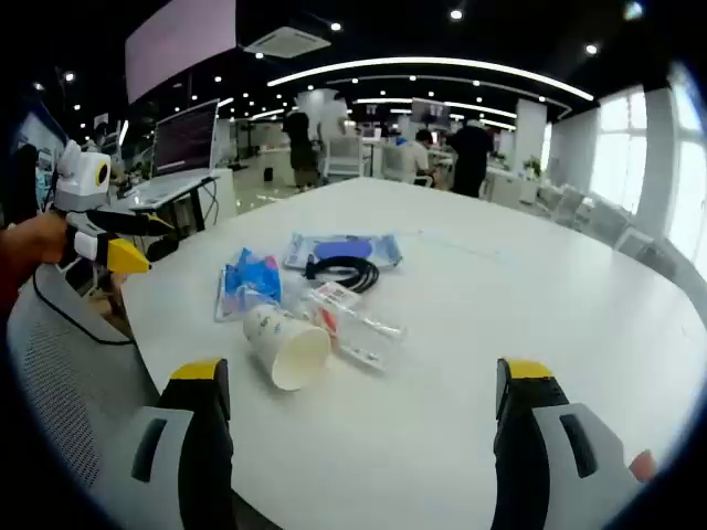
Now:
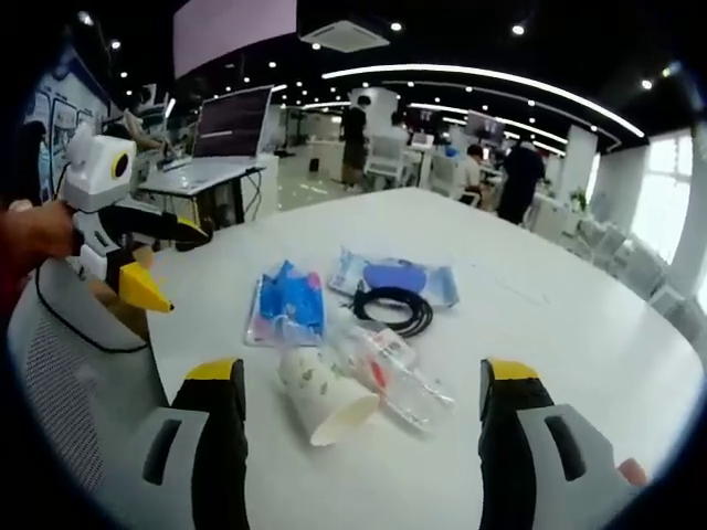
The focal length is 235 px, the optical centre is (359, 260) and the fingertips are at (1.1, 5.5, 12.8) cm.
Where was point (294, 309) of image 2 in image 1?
[255, 285]
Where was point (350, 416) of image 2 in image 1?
[304, 352]
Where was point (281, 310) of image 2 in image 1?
[242, 284]
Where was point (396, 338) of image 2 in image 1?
[339, 287]
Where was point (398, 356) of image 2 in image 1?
[342, 300]
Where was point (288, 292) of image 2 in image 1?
[249, 274]
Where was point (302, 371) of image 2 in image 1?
[259, 321]
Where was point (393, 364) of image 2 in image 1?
[338, 308]
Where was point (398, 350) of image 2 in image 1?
[341, 296]
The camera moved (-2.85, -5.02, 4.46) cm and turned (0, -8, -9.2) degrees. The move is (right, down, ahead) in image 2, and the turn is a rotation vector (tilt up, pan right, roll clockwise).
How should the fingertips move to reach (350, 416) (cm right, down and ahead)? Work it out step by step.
Same point in image 1: (304, 352)
Lens distortion: too large to triangulate
Estimated depth ≈ 16.2 cm
Right of the camera ≈ -0.7 cm
Down from the camera ≈ 13.0 cm
Offset = (right, down, depth) - fingertips = (-0.7, 13.0, 16.2) - (1.1, 5.5, 12.8) = (-1.8, 7.5, 3.4) cm
If I closed now, would that point be between the fingertips? no
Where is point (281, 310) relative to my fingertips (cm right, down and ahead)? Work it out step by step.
Same point in image 1: (242, 284)
Lens distortion: small
Without the rotation = (242, 284) rotated by (0, 8, 9.2) degrees = (278, 267)
Shift in y = 267 - 310 = -43 px
Pixels from centre = 267 - 260 = 7 px
Depth = (focal length · move down - pixels from centre · move ahead) / shift = (235 · (-5.02) - 7 · 4.46) / (-43) = (-1179.7 - 31.22) / (-43) = -1210.92 / (-43) = 28.2 cm
Right of the camera ≈ -9.9 cm
Down from the camera ≈ 6.4 cm
Offset = (right, down, depth) - fingertips = (-9.9, 6.4, 28.2) - (1.1, 5.5, 12.8) = (-11.0, 0.9, 15.4) cm
If I closed now, would that point be between the fingertips? no
